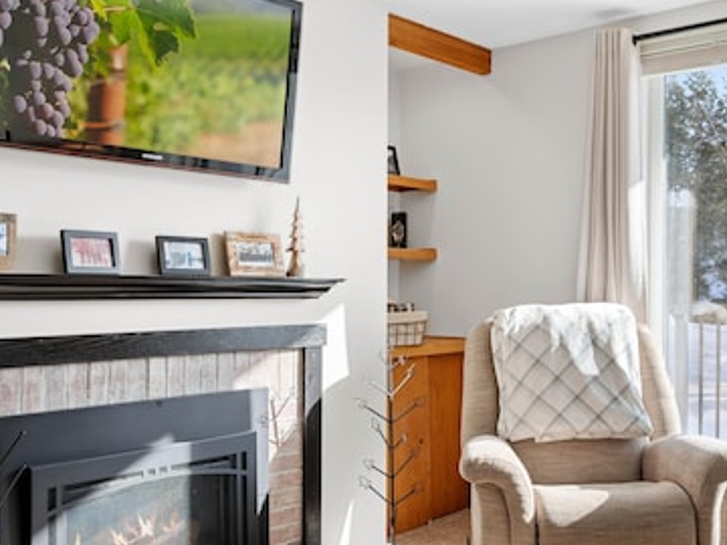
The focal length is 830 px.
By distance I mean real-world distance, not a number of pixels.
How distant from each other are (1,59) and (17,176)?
0.33 meters

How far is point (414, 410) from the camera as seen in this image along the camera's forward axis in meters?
3.87

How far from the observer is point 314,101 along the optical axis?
10.8ft

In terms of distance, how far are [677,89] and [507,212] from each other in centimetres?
100

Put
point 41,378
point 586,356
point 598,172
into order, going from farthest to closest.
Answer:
point 598,172
point 586,356
point 41,378

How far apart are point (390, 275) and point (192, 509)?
2.03m

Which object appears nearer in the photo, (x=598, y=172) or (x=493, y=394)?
(x=493, y=394)

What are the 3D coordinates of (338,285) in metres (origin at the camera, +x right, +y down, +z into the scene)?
(-0.10, 0.05, 3.38)

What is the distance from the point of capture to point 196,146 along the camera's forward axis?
2.84m

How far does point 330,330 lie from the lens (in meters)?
3.35

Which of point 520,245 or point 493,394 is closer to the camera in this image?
point 493,394

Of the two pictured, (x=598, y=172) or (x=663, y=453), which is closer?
(x=663, y=453)

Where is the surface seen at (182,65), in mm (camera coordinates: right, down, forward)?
(-565, -655, 2743)

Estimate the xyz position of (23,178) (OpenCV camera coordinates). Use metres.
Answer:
(-0.97, -0.27, 2.53)

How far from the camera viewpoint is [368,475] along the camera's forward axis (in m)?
3.51

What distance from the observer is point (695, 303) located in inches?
140

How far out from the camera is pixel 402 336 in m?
3.89

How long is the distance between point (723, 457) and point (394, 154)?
2567mm

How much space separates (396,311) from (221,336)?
1238 mm

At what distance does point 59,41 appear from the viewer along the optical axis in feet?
8.09

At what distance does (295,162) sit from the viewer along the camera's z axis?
3.24m

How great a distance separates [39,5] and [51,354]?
98cm

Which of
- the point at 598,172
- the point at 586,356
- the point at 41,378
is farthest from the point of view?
the point at 598,172
